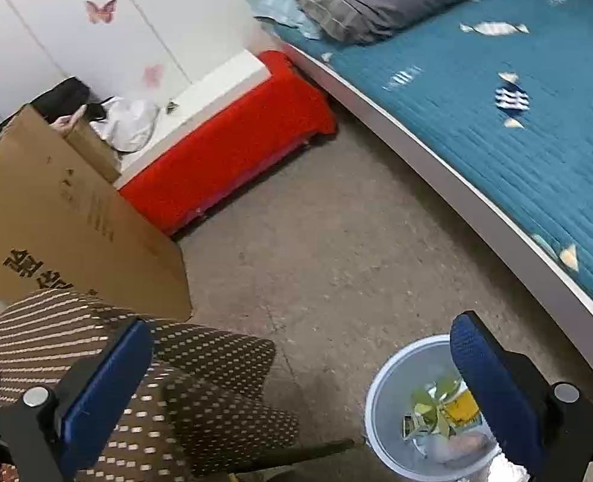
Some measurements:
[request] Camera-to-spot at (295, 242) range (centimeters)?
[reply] approx. 119.4 cm
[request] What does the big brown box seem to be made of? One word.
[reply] Cardboard
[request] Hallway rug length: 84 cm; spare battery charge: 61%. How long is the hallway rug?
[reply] 84 cm
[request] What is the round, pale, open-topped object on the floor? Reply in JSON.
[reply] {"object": "trash bin"}
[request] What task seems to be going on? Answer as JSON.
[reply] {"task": "putting trash in a bin"}
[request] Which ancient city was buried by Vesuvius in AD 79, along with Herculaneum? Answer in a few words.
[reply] Pompeii
